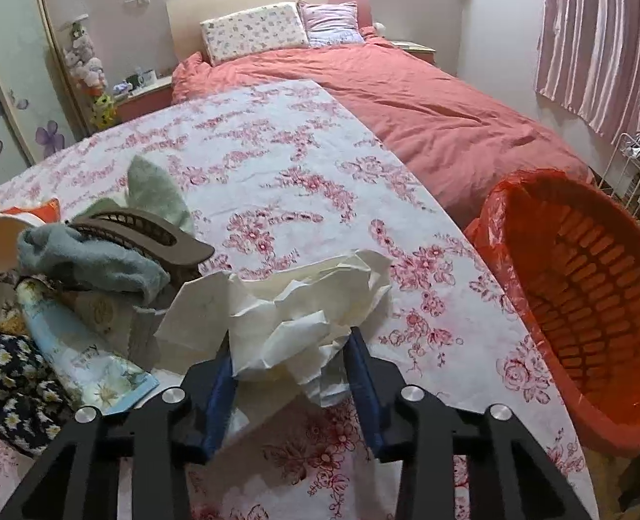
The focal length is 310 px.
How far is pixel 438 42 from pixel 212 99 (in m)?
2.880

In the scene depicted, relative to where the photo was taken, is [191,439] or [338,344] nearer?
[191,439]

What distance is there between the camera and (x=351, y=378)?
97 mm

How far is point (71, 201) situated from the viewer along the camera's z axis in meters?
0.225

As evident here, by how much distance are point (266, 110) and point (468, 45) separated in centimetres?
305.9

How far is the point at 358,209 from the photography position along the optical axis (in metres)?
0.196

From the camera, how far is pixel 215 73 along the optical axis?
4.462ft

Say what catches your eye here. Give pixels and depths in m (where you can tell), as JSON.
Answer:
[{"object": "orange-lined bin", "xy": [592, 296]}, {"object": "crumpled white tissue wad", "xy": [295, 306], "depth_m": 0.110}]

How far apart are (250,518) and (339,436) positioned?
5.1 cm

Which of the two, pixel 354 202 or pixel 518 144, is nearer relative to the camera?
pixel 354 202

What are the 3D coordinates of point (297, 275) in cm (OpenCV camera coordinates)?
(-0.9, 0.6, 12.4)

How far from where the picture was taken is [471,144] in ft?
2.485

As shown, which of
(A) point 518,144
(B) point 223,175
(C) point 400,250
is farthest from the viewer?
(A) point 518,144

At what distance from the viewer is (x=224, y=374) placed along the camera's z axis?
0.285 feet

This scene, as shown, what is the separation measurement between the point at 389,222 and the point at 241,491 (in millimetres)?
166

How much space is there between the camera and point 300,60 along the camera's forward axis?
147.0cm

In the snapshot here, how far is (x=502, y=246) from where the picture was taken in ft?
0.592

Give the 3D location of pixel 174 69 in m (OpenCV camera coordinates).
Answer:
(-1.012, -1.379, 1.690)
